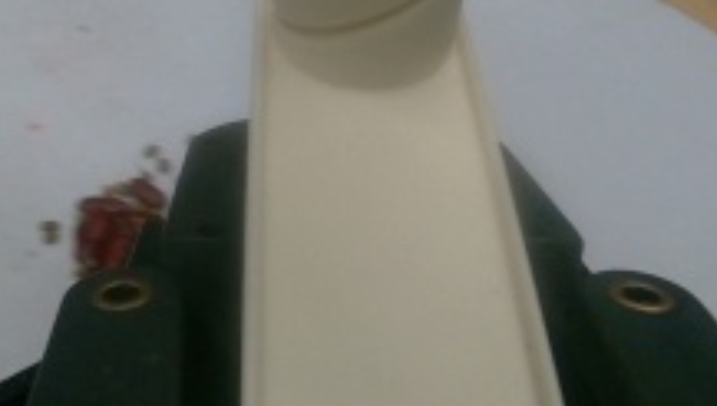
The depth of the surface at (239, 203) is 8.8 cm.
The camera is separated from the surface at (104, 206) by 23.8 cm.
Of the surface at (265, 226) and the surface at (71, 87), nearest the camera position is the surface at (265, 226).
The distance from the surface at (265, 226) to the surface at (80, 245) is 16.7 cm.
